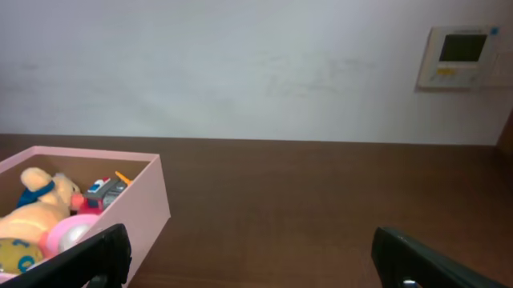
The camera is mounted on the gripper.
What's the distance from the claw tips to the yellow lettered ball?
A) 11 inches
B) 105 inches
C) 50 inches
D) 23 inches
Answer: A) 11 inches
